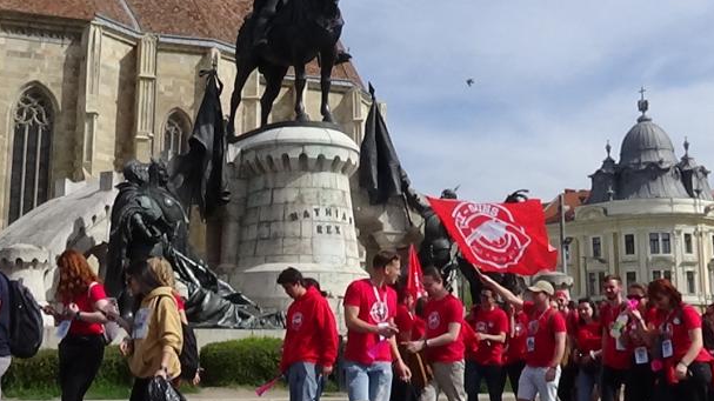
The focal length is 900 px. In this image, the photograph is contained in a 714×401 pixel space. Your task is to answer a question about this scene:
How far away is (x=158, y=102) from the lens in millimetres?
30177

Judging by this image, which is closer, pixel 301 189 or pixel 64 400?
pixel 64 400

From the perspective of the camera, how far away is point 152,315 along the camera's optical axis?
564 centimetres

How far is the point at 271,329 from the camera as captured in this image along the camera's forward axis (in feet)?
42.6

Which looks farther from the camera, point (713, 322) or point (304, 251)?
point (304, 251)

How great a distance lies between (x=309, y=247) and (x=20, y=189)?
17.1m

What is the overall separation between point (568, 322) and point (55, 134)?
22.9 m

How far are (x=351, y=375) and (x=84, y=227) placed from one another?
11300 millimetres

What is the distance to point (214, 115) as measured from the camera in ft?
51.0

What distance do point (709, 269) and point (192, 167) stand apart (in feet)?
191

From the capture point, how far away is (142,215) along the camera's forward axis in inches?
485

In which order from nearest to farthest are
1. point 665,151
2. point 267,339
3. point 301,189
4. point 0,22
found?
point 267,339 → point 301,189 → point 0,22 → point 665,151

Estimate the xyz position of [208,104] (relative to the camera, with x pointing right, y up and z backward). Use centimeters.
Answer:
(-260, 169, -1563)

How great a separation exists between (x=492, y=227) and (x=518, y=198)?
444 centimetres

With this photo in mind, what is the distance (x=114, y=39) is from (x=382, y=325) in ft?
81.2

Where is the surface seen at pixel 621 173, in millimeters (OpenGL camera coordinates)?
(20308, 2109, -70307)

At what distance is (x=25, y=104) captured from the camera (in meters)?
28.3

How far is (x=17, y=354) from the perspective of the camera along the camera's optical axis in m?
5.21

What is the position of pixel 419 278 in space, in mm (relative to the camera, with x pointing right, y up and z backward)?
(586, -734, -8606)

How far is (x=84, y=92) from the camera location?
27845 mm

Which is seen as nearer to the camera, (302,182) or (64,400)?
(64,400)

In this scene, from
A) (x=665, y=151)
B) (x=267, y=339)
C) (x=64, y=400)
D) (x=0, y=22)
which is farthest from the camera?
(x=665, y=151)

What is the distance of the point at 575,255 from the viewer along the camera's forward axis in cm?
6938
